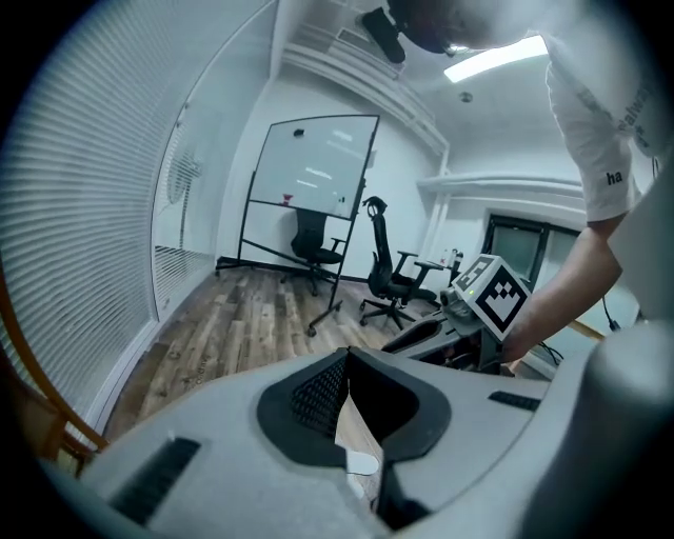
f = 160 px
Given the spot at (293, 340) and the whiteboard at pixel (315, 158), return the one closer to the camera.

spot at (293, 340)

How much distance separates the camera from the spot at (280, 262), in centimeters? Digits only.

209.6

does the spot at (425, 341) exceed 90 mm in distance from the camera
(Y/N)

Y

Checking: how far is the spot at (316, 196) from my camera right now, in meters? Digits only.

1.203

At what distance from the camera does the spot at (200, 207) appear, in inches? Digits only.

37.7

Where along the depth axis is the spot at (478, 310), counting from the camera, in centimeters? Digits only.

12.8

